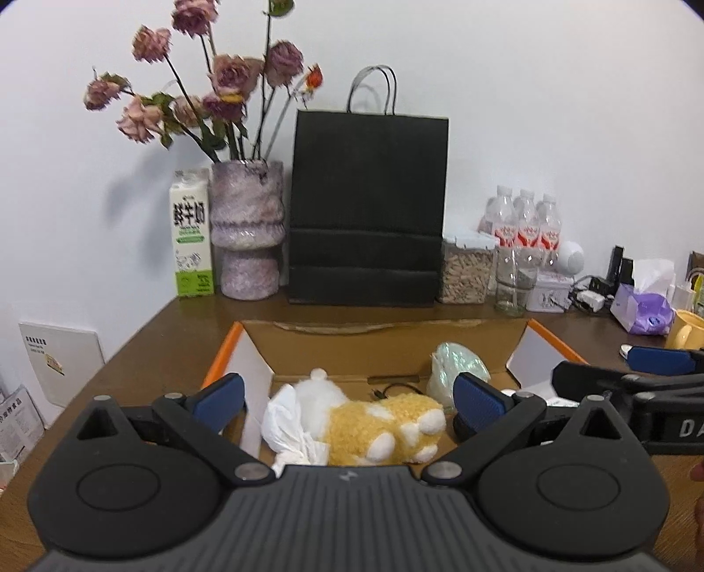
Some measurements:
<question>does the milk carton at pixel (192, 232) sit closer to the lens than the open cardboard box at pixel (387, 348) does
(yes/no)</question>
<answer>No.</answer>
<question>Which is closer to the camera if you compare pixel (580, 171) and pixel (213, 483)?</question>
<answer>Pixel (213, 483).</answer>
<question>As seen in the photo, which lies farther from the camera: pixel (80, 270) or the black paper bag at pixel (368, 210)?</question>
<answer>Pixel (80, 270).</answer>
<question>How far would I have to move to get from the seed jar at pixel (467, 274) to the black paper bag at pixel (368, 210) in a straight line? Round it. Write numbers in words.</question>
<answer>Twenty-one centimetres.</answer>
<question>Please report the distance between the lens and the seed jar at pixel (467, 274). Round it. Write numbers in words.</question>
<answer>Fifty-six centimetres.</answer>
